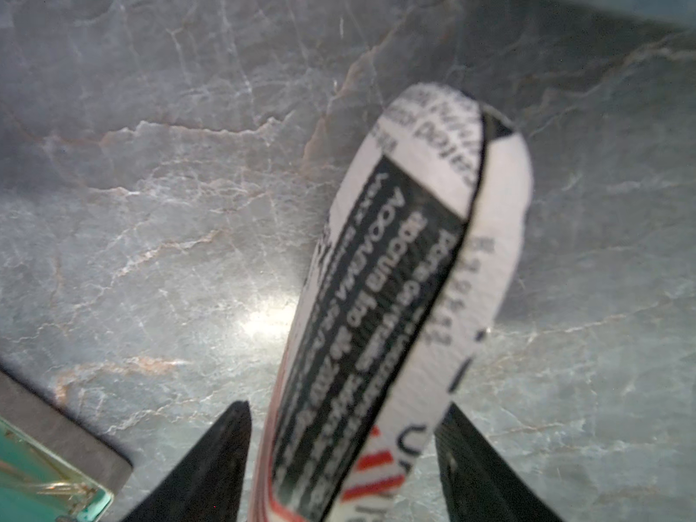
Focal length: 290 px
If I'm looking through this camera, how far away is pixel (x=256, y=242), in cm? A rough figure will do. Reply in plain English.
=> By my estimate, pixel (x=256, y=242) is 11cm from the camera.
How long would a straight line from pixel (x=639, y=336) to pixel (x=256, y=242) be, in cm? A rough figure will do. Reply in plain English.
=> The real-world distance between pixel (x=639, y=336) and pixel (x=256, y=242) is approximately 14cm.
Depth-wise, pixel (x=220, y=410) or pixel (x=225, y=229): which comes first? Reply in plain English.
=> Looking at pixel (x=220, y=410) and pixel (x=225, y=229), what sits nearer the lens is pixel (x=225, y=229).
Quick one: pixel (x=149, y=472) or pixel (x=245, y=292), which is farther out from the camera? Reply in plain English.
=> Between pixel (x=245, y=292) and pixel (x=149, y=472), the greater distance from the camera belongs to pixel (x=149, y=472).
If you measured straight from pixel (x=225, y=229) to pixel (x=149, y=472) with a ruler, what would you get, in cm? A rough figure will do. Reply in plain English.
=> The real-world distance between pixel (x=225, y=229) and pixel (x=149, y=472) is approximately 17cm.
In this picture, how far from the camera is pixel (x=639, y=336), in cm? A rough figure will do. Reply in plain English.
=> The distance from the camera to pixel (x=639, y=336) is 11cm.
